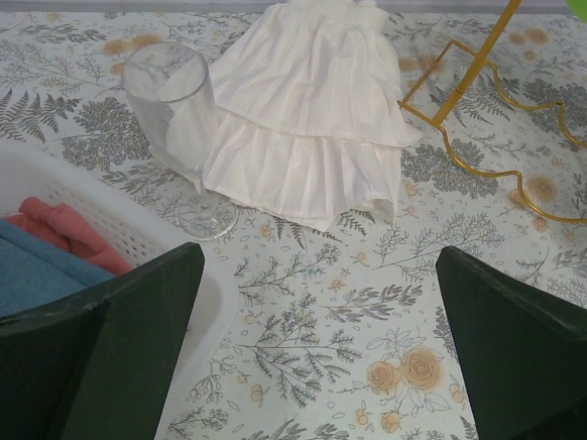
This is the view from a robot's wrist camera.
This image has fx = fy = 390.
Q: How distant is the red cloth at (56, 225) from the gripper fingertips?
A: The red cloth at (56, 225) is 28.2 cm away.
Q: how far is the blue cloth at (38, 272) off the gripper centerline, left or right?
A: Just about 20.0 cm to the left.
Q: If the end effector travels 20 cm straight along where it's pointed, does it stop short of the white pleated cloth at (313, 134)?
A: yes
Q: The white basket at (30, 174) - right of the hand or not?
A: no
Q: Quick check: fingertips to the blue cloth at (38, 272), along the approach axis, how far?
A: Close to 5.9 cm.
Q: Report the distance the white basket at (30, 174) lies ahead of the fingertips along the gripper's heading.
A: Something like 15.0 cm.
